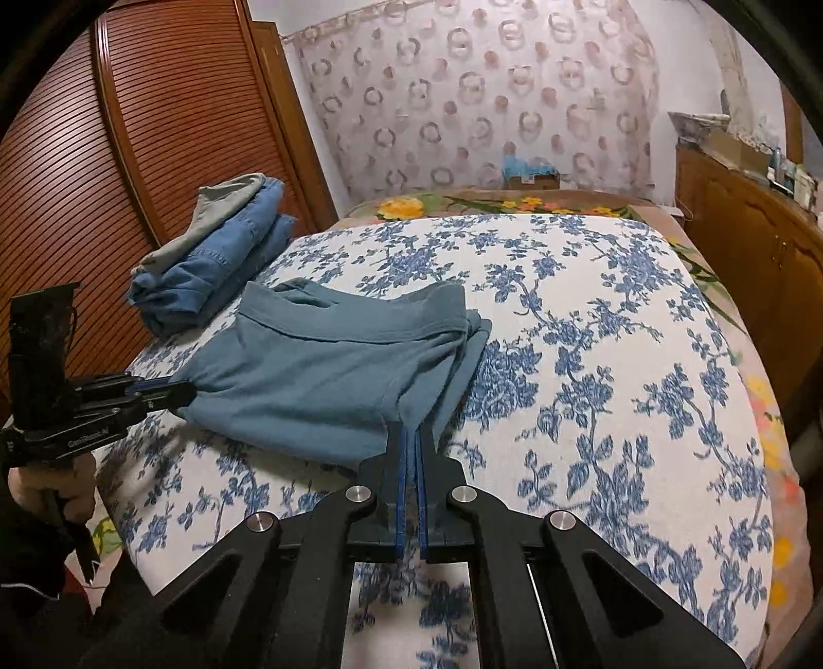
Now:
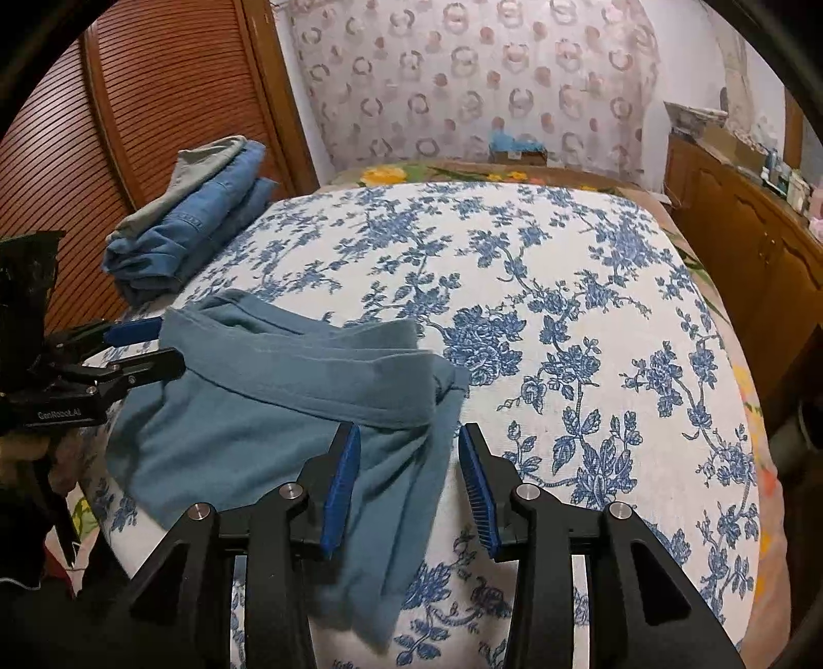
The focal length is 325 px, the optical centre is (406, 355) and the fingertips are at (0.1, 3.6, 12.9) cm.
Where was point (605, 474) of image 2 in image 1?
[618, 497]
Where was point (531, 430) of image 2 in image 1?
[546, 459]
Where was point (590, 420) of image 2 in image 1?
[603, 446]
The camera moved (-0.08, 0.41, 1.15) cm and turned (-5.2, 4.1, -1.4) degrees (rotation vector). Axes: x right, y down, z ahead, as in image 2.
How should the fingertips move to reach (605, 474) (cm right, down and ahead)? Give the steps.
In image 1: (618, 497)
Lens distortion: too large to triangulate
Estimated depth ≈ 12.3 cm
Right of the camera ≈ 9.3 cm
Down from the camera ≈ 5.5 cm
Offset = (right, down, depth) - fingertips = (9.3, 5.5, 12.3) - (0.1, 3.6, 12.9) = (9.2, 1.9, -0.6) cm
Would closing now pinch that exact spot? no
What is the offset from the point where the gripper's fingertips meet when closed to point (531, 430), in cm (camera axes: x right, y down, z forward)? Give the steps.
In image 1: (546, 459)
Lens distortion: too large to triangulate
Estimated depth ≈ 14.8 cm
Right of the camera ≈ 6.1 cm
Down from the camera ≈ 3.7 cm
Offset = (right, down, depth) - fingertips = (6.1, 3.7, 14.8) - (0.1, 3.6, 12.9) = (6.0, 0.1, 1.9) cm
Would closing now pinch that exact spot? no
